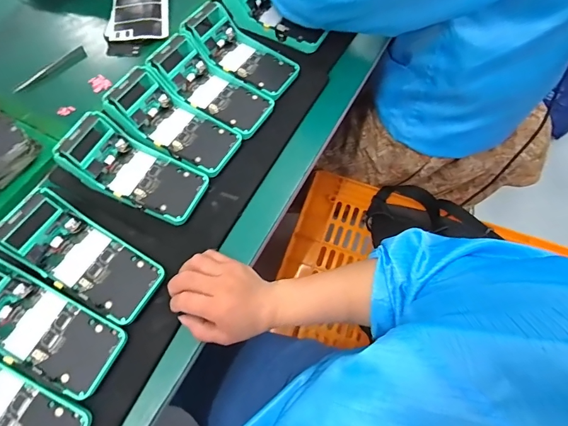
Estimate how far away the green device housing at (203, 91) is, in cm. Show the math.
Edges: (157, 48), (260, 126)
Real span ≈ 18.3 cm
Span in pixels = √((260 - 157)² + (126 - 48)²) = 129 px
Focal length ≈ 370 px
Distance = focal length · real span / span in pixels = 370 · 18.3 / 129 = 52.5 cm
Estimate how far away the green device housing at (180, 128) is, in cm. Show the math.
Edges: (116, 83), (226, 163)
Real span ≈ 18.5 cm
Span in pixels = √((226 - 116)² + (163 - 83)²) = 136 px
Distance = focal length · real span / span in pixels = 370 · 18.5 / 136 = 50.3 cm
